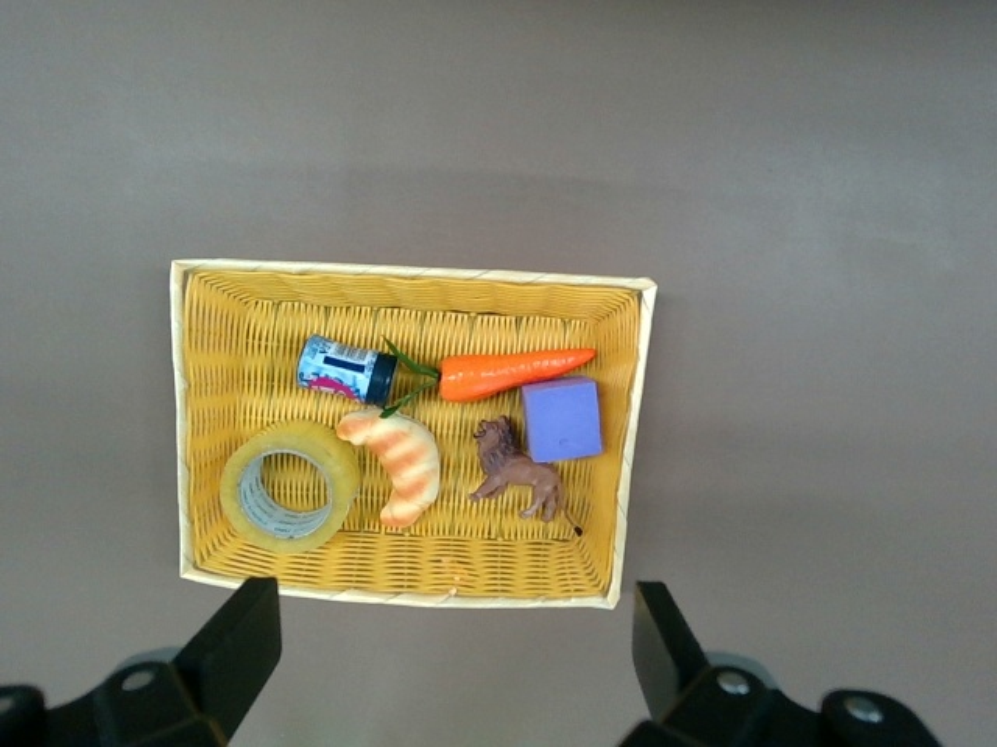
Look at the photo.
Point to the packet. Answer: Not in the image.
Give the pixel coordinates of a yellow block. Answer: Not visible.
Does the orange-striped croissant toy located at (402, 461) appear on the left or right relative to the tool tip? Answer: left
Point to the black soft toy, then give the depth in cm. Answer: Black soft toy not found.
